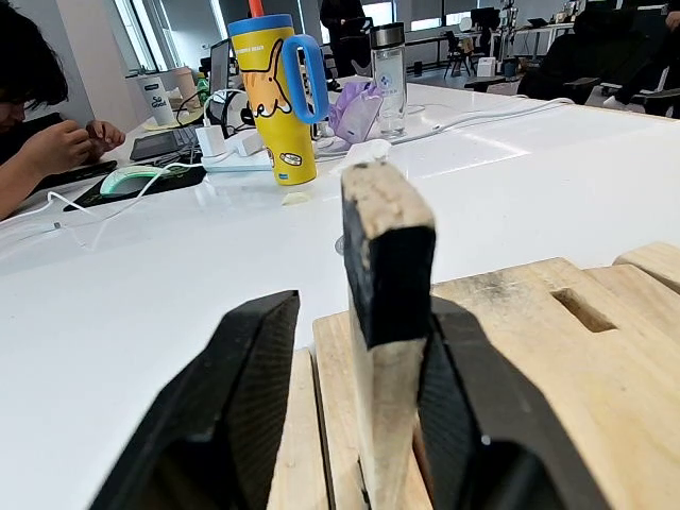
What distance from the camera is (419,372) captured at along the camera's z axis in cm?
7.3

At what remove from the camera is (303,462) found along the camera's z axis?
133mm

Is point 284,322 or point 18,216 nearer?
point 284,322

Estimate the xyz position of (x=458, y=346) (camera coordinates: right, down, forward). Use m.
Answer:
(0.022, 0.014, 0.064)

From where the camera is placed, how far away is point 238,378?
6.0 cm

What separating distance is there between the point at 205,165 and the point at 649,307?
2.235 feet

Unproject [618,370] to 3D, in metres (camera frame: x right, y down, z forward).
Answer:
(0.123, 0.042, 0.144)

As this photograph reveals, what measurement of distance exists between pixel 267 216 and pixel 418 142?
0.34 metres

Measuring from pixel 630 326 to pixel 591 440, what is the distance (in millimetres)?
75

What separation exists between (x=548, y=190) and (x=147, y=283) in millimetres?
439

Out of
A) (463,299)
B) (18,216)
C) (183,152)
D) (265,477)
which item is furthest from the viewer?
(183,152)

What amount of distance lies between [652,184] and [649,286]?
0.761 feet

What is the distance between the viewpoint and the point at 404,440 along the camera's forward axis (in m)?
0.09

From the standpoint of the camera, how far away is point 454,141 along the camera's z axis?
0.58 m

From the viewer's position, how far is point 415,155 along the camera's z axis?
54.1cm

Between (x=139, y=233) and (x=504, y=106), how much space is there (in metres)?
0.78

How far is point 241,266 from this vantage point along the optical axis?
1.063 feet

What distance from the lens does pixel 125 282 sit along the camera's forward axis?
32.8cm

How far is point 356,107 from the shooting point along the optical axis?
60.3 centimetres

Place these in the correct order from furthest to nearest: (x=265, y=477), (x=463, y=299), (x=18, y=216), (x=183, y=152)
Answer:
(x=183, y=152), (x=18, y=216), (x=463, y=299), (x=265, y=477)

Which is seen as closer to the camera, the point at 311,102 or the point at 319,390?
the point at 319,390

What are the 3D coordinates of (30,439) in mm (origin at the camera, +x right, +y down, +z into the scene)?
(-190, 97, 189)

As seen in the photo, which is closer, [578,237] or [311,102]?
[578,237]
